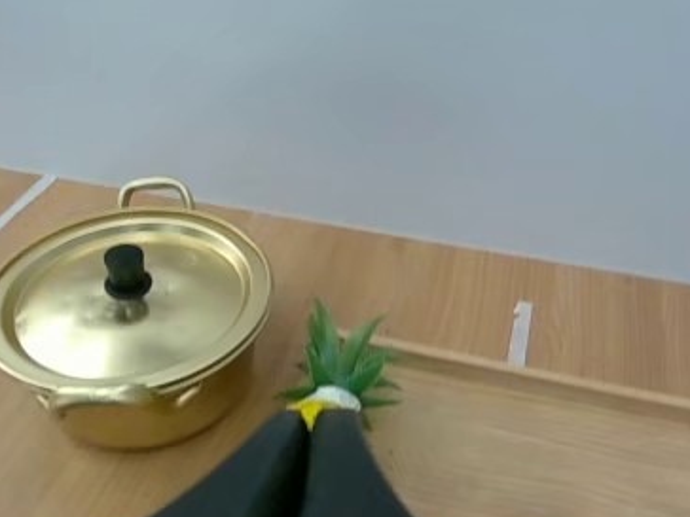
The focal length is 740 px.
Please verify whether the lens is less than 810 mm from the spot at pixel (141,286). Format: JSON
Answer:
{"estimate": true}
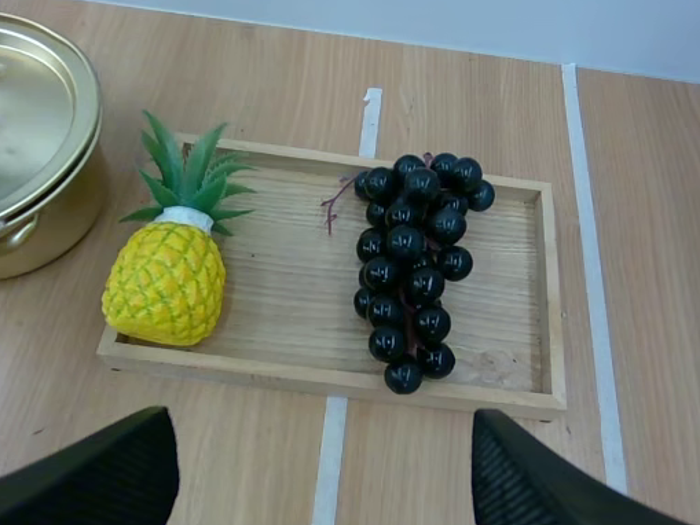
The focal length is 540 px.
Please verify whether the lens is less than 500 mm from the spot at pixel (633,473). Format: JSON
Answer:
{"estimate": true}
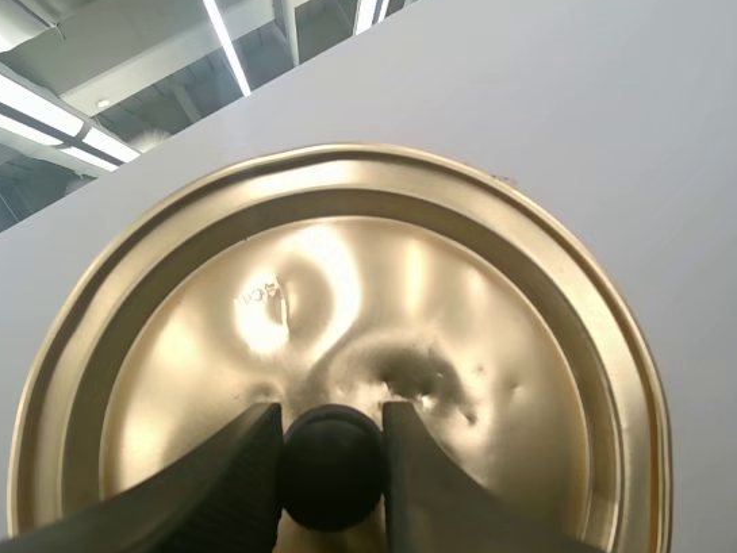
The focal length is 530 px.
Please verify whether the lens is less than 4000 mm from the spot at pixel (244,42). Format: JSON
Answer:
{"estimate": true}
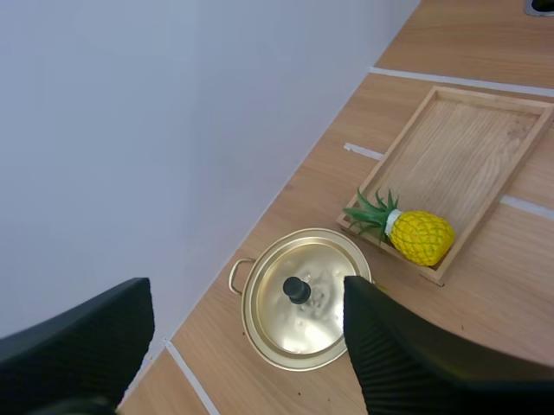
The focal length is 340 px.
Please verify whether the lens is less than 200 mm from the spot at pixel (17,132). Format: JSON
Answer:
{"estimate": false}
